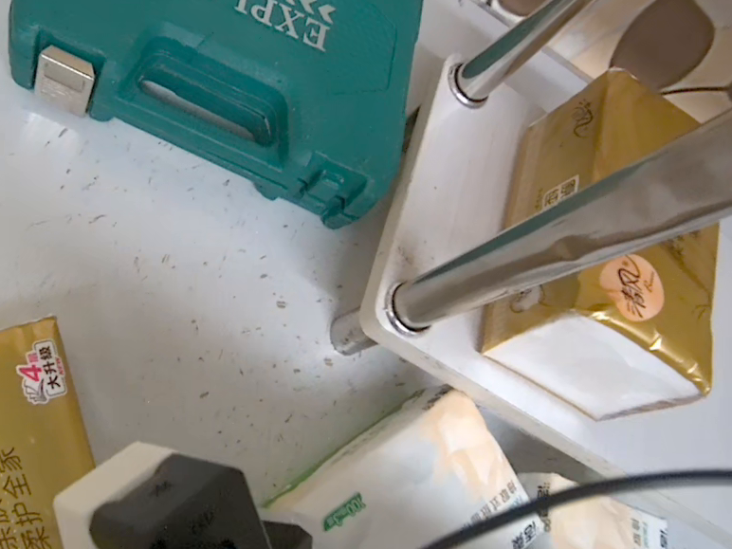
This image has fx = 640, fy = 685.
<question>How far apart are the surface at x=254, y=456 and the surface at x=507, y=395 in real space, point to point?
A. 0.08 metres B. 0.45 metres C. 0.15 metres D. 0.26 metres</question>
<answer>C</answer>
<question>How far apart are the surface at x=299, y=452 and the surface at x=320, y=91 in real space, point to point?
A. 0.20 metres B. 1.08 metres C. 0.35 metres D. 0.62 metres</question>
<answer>A</answer>
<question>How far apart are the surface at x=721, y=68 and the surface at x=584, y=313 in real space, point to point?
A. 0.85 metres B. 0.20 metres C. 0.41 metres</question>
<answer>C</answer>
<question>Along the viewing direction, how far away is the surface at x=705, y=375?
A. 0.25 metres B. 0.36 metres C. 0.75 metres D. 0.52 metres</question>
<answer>B</answer>
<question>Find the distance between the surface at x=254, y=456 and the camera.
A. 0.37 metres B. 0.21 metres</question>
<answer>A</answer>
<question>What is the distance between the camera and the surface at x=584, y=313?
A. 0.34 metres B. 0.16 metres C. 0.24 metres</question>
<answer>A</answer>
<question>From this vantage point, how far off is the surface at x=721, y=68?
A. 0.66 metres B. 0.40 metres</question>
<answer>A</answer>
